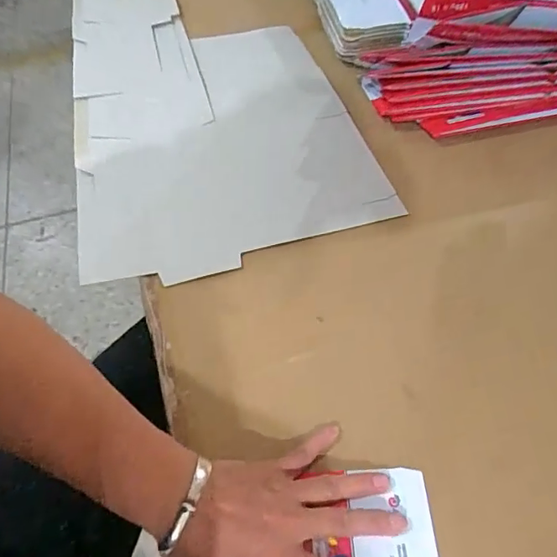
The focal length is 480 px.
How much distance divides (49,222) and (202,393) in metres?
1.276

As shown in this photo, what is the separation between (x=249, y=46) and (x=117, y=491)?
2.362 ft

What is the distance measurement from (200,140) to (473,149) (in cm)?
37.2

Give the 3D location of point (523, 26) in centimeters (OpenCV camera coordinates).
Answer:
(31.5, -32.3, 58.0)

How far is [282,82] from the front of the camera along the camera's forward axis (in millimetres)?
741

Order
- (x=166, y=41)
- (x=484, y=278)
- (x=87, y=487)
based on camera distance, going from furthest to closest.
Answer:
(x=166, y=41), (x=484, y=278), (x=87, y=487)

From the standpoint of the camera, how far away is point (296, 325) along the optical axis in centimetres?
47.6

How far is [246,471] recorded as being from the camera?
366 millimetres

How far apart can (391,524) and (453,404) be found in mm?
120

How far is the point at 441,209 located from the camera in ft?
1.850

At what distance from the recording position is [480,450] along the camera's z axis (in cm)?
40.0

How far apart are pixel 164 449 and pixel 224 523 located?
6.3cm

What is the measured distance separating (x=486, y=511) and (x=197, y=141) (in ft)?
1.807

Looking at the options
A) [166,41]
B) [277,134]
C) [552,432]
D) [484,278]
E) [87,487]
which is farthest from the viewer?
[166,41]

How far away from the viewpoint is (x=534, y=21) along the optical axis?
0.576m

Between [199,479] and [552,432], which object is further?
[552,432]

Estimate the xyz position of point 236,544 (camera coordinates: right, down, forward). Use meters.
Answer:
(-0.027, 0.175, 0.331)

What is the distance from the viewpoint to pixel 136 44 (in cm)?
80.6

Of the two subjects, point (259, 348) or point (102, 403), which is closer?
point (102, 403)

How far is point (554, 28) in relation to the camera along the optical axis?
1.912 feet

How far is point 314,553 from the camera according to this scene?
1.166 feet

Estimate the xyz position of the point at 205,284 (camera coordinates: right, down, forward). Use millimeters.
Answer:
(-75, 6, 510)

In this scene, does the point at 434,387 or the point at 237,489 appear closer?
the point at 237,489
